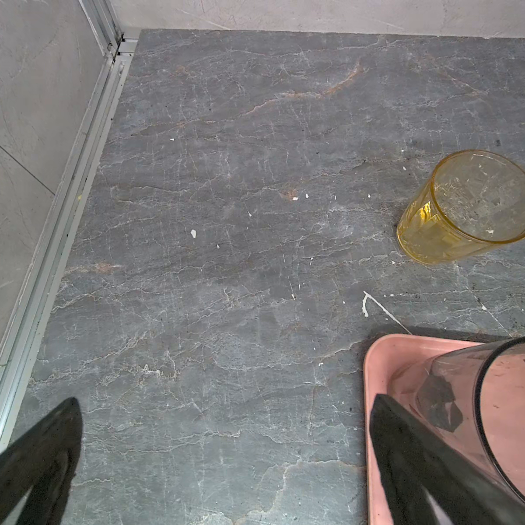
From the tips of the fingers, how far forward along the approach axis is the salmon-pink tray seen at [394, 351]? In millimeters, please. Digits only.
154
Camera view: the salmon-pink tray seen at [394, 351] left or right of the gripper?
right
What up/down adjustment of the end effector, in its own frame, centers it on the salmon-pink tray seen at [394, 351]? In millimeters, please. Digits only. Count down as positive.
125
